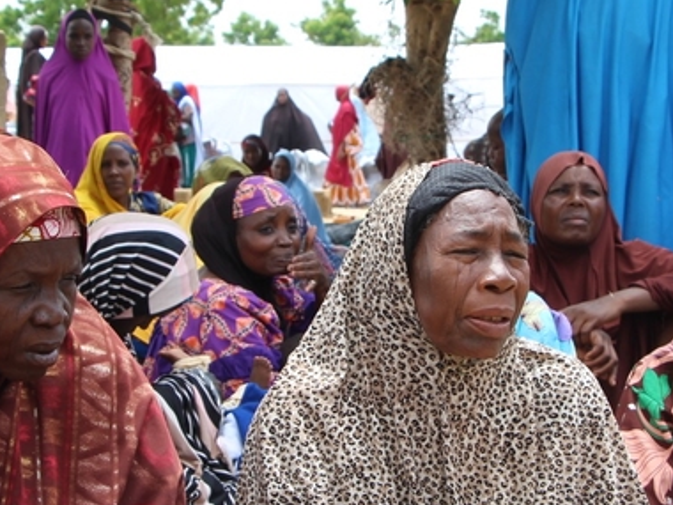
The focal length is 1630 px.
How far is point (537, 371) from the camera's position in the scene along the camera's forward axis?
11.3ft

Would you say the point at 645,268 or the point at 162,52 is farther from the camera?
the point at 162,52

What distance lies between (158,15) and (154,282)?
21985 mm

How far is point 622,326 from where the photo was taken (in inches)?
214

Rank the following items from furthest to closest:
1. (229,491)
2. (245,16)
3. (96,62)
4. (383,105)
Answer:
(245,16)
(383,105)
(96,62)
(229,491)

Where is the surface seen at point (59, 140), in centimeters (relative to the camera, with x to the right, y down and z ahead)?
(-193, -77, 1148)

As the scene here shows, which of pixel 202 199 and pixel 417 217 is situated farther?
pixel 202 199

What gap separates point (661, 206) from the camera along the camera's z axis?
6.10m

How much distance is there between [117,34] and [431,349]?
27.0 feet

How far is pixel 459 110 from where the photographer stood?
60.9 ft

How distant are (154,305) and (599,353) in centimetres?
141

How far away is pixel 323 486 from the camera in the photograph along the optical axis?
10.8 feet

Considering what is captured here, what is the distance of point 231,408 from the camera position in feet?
14.9

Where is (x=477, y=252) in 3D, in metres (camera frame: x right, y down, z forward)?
(0.29, 0.00, 3.30)

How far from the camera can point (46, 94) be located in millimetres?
11506

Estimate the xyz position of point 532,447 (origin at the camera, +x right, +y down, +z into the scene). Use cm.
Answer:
(41, 41, 337)

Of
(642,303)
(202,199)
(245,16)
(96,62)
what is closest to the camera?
(642,303)

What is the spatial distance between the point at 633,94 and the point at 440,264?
302cm

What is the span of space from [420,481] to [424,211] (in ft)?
1.83

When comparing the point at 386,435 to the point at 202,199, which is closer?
the point at 386,435

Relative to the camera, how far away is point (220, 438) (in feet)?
14.5

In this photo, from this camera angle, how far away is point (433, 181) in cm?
340

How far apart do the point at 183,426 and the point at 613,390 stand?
1652mm
